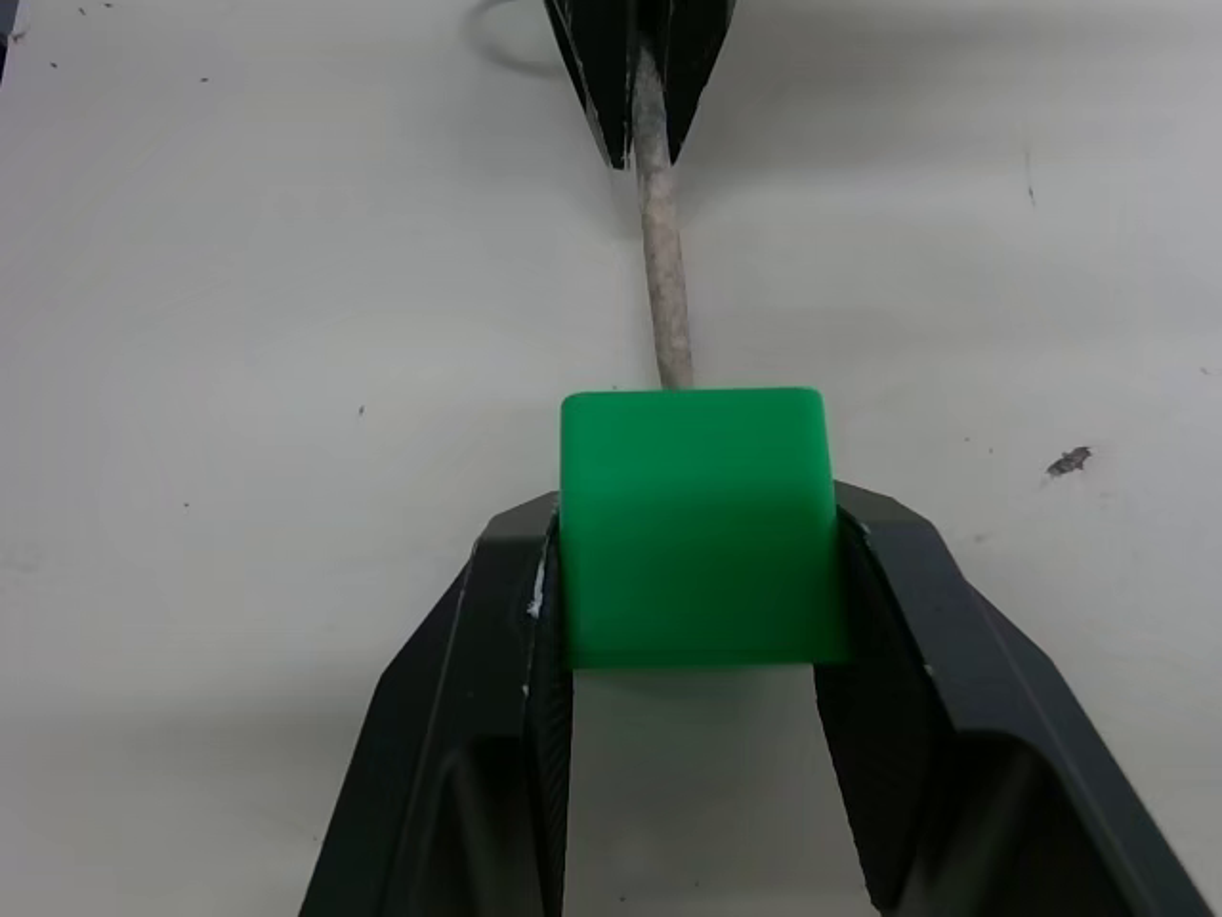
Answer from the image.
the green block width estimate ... 2.8cm
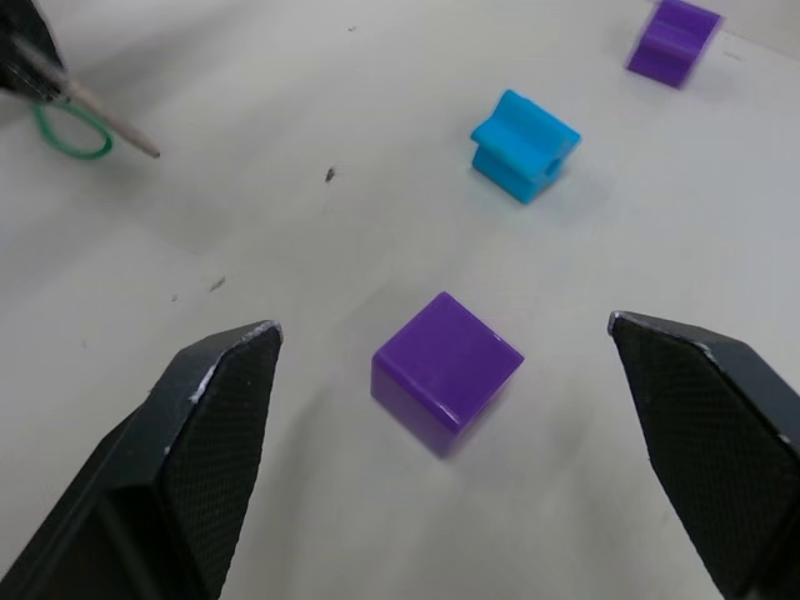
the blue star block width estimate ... 3.4cm
